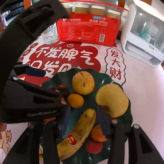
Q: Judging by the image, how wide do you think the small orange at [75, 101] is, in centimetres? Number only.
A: 3.6
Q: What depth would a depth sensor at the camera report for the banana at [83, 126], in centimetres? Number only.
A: 12.6
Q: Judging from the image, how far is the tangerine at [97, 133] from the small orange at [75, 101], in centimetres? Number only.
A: 7.9
